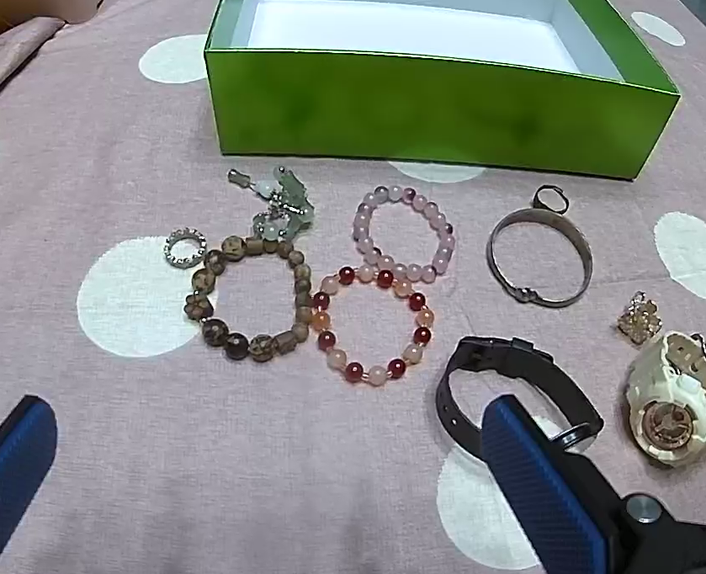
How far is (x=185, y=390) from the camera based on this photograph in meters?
0.214

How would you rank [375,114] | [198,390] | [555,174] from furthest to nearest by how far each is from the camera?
[555,174], [375,114], [198,390]

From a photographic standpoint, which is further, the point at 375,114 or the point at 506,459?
the point at 375,114

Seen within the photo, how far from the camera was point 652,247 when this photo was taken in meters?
0.281

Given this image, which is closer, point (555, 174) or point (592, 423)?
point (592, 423)

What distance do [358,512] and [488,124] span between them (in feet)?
0.681

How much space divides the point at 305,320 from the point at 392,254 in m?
0.059

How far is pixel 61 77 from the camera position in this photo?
0.327m

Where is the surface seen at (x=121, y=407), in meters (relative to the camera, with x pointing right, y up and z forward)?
(-0.099, -0.055, 0.206)

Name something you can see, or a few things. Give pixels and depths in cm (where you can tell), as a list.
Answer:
- red-and-pink bracelet [354,370]
- metal bangle [497,257]
- empty green box [434,114]: 26.6 cm
- brown bead bracelet [214,332]
- pale pink bracelet [371,210]
- pink dotted tablecloth [267,560]: 18.0 cm

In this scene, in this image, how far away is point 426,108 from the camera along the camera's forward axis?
10.34 inches

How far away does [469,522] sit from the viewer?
0.194 m

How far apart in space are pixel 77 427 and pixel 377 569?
0.459ft

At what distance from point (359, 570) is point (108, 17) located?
1.505ft

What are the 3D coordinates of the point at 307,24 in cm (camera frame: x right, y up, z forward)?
(-3.1, 20.7, 37.2)

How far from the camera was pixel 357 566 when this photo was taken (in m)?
0.182

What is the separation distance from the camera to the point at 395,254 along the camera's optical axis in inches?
10.33

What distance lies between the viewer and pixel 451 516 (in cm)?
19.6
